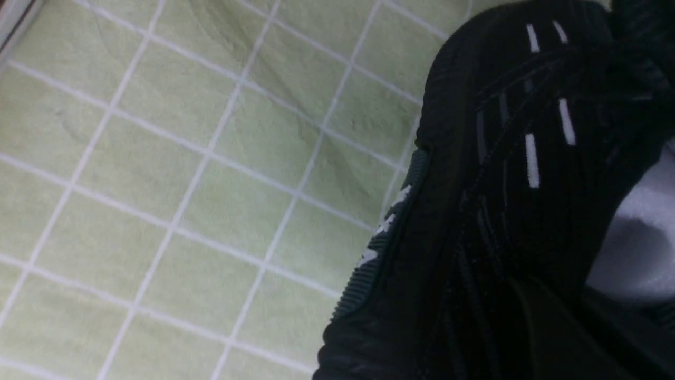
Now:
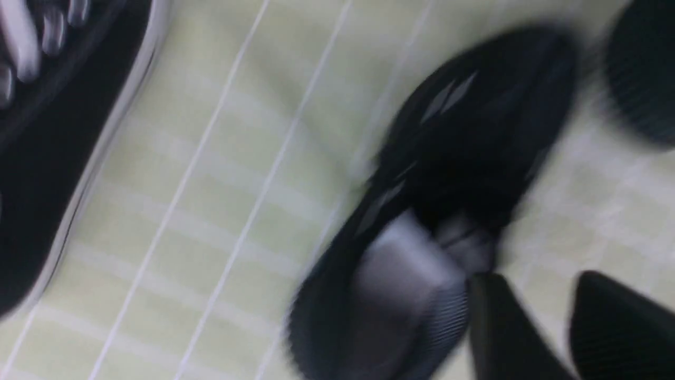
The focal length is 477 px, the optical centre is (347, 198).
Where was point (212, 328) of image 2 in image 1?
[136, 346]
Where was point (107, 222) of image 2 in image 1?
out of view
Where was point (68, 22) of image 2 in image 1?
out of view
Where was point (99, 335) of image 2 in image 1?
out of view
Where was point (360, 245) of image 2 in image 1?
moved
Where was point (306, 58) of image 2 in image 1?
out of view
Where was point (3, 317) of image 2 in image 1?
out of view
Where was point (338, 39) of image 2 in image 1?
out of view
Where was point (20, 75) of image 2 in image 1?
out of view
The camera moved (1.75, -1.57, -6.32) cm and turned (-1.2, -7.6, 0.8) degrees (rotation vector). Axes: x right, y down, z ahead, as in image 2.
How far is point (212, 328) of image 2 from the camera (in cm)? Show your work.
Same point in image 1: (136, 346)
Lens distortion: small
Without the rotation = (136, 346) rotated by (1.2, 7.6, -0.8) degrees = (211, 331)
Parallax in y = 331 − 328 = 3 px, too small to triangulate
Depth by eye ≈ 30.6 cm
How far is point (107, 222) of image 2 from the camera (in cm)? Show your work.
Same point in image 1: out of view, so can't triangulate
Depth by eye ≈ 29.5 cm
